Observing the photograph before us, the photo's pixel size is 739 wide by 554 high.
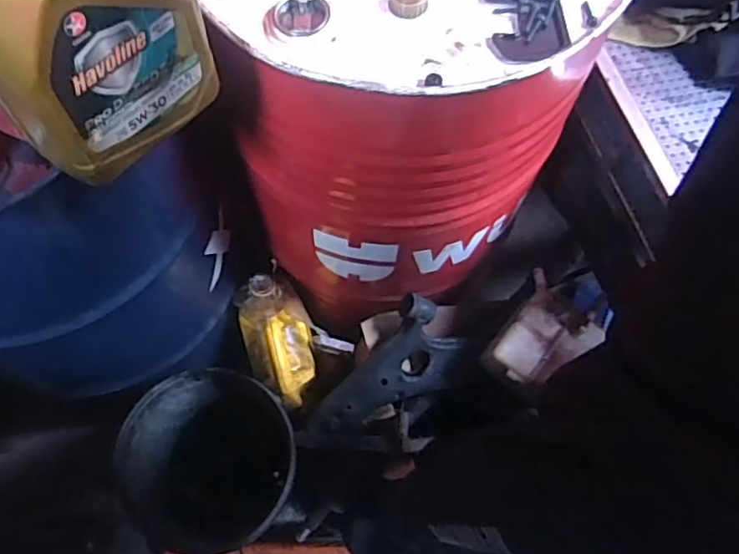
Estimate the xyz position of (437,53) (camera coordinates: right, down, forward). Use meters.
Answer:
(0.074, -0.246, 0.670)

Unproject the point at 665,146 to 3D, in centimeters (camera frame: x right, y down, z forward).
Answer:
(43.0, -19.0, 91.0)

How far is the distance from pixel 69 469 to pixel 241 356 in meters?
0.53

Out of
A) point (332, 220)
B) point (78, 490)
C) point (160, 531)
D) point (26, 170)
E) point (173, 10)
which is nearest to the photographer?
point (173, 10)

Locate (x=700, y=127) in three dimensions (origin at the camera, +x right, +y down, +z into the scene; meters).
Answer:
(0.490, -0.222, 0.928)

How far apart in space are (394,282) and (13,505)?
0.94 m

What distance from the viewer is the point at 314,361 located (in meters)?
1.22

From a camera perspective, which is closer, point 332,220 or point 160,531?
point 332,220

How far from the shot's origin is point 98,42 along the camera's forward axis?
1.531 ft

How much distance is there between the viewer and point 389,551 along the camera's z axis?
108.5cm

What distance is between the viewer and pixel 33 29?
16.53 inches

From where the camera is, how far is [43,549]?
3.919ft

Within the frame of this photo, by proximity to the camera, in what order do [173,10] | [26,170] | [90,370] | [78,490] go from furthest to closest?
[78,490] > [90,370] > [26,170] > [173,10]

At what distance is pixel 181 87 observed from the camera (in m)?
0.57

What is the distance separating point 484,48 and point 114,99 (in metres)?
0.39

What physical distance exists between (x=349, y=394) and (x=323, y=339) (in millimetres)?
132

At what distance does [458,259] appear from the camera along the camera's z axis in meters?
1.06

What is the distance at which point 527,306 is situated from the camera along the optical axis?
106.8 centimetres

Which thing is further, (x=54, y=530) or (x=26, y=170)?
(x=54, y=530)

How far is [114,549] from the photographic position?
4.052 ft

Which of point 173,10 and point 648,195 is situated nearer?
point 173,10

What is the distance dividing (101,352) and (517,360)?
2.387 ft

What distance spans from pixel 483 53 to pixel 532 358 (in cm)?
55.0
